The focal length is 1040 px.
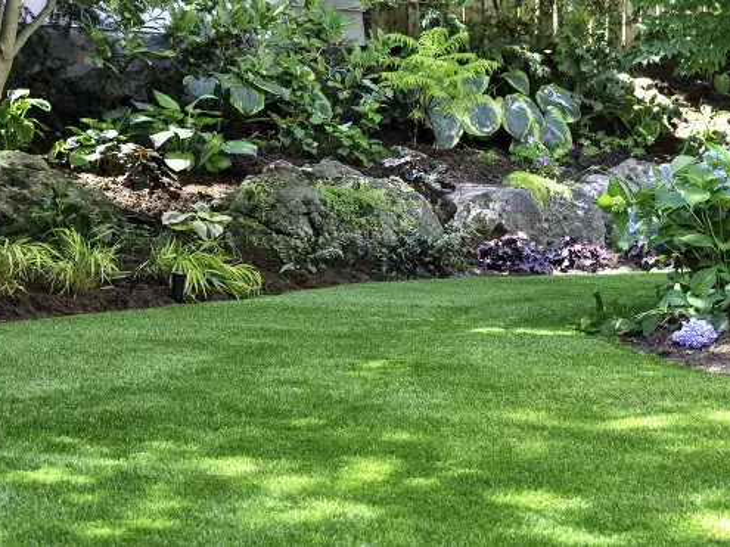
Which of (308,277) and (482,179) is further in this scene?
(482,179)

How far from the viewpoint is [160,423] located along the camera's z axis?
345 cm

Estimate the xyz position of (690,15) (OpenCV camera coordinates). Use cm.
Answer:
(149, -118, 477)

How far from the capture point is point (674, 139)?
12657mm

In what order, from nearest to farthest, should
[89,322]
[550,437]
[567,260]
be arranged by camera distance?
[550,437], [89,322], [567,260]

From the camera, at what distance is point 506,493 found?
273 centimetres

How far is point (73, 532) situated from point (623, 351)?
3.05 metres

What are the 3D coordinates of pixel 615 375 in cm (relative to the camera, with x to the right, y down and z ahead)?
(102, 41, 422)

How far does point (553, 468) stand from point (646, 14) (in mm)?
11237

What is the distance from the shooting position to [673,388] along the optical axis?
3.98m

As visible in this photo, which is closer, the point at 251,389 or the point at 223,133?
the point at 251,389

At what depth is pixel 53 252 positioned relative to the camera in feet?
21.8

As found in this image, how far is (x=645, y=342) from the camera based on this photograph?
5.02 meters

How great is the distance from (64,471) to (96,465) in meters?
0.10

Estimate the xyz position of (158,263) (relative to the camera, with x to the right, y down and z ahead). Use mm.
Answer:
(-1404, -70, 7017)

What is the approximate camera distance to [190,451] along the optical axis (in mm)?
3107

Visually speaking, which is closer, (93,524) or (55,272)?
(93,524)

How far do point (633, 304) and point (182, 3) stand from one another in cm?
662

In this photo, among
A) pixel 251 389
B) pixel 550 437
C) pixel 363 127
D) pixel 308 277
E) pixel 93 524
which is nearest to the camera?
pixel 93 524

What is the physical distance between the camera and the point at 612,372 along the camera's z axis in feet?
14.1

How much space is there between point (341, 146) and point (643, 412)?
7.27 metres

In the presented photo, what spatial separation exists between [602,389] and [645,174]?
7707 mm

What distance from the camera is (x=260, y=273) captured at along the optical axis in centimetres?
751
